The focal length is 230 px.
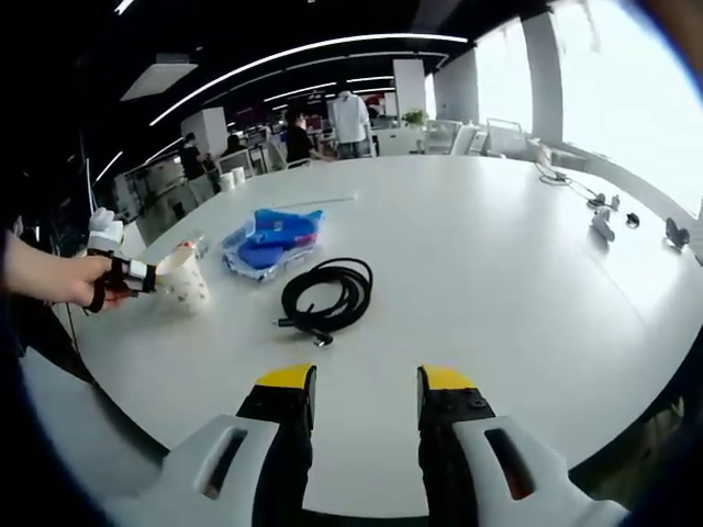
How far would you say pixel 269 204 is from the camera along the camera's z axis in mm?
617

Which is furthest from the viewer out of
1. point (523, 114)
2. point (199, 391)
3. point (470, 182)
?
point (523, 114)

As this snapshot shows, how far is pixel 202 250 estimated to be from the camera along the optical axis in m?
0.40

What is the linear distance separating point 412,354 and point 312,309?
12.4cm

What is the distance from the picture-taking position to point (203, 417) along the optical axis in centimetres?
14.7

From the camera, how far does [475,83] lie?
294.3cm

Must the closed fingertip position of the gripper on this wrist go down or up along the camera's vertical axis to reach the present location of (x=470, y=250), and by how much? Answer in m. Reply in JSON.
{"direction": "up", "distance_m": 0.079}

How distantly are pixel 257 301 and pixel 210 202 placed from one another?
84.6 cm

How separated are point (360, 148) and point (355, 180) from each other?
2.23 m

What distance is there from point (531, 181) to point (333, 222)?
2.290 ft

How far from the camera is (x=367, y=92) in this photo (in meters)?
4.51

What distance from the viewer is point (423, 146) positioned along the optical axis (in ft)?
9.36

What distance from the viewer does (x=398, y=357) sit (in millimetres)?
198

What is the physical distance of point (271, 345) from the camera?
0.725ft

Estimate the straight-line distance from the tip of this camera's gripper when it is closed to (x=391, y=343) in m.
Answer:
0.09

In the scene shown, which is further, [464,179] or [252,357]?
[464,179]

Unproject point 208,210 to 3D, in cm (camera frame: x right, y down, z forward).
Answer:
(-59.9, -21.7, 73.1)

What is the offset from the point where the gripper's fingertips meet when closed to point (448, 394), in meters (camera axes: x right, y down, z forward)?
(0.023, -0.004, -0.049)

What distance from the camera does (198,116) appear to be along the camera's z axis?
3.61 metres

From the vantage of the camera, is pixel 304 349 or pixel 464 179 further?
pixel 464 179

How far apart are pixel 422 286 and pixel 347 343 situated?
114 millimetres

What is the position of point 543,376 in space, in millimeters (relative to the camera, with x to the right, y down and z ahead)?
(165, 101, 147)

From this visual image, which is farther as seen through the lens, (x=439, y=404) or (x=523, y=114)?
(x=523, y=114)

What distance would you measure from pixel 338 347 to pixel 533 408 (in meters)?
0.19

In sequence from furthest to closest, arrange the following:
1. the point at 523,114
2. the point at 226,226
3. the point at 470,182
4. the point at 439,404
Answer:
the point at 523,114
the point at 470,182
the point at 226,226
the point at 439,404

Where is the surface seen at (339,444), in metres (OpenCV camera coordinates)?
(-0.018, 0.134, 0.136)

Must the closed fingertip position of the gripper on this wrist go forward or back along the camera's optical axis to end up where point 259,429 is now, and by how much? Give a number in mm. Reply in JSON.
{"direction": "back", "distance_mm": 78}
